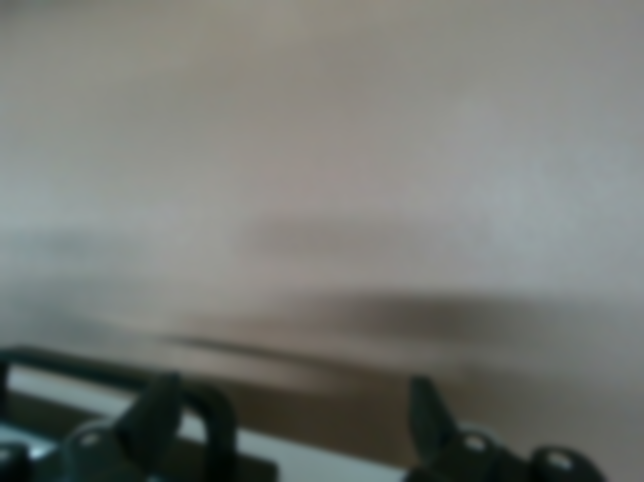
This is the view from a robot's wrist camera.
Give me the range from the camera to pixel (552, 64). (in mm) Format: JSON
{"result_mm": 253}

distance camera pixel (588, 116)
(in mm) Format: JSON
{"result_mm": 244}

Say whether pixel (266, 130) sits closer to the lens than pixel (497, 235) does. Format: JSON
{"result": false}

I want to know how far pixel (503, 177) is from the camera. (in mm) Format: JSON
{"result_mm": 262}

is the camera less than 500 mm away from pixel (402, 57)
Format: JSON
{"result": true}

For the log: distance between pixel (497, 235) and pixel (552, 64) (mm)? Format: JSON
{"result_mm": 117}

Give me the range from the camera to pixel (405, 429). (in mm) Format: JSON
{"result_mm": 280}

